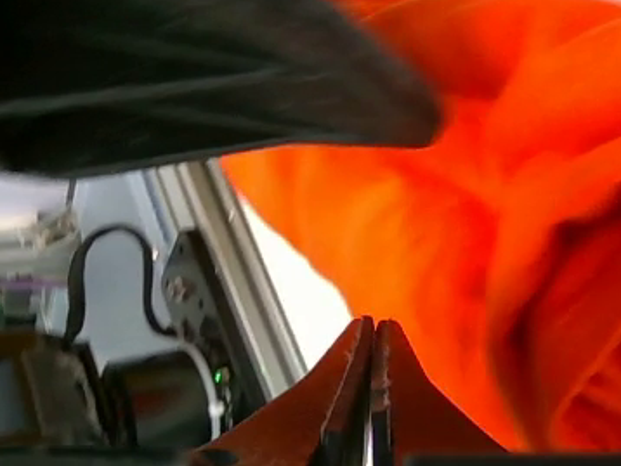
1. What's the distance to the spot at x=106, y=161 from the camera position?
12.7 cm
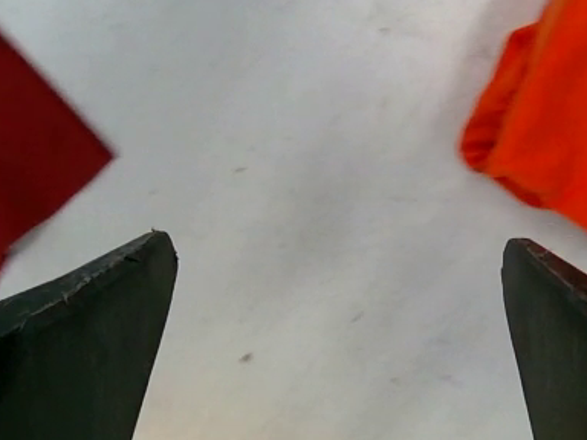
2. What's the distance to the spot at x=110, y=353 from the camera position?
12.1 cm
